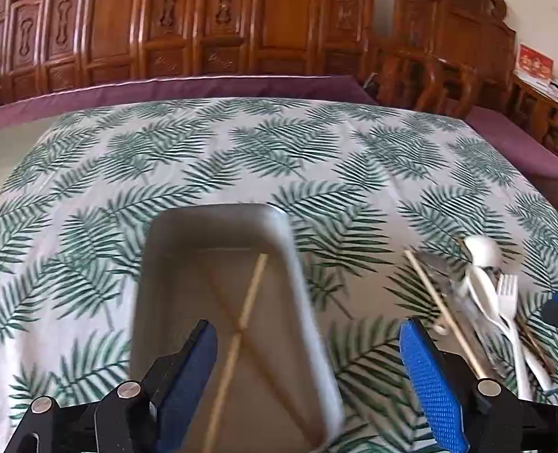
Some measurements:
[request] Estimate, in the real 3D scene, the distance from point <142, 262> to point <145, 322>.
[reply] 45 millimetres
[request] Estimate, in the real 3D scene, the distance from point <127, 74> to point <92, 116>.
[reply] 704 millimetres
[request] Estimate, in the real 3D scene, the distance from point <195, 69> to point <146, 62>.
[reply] 208 millimetres
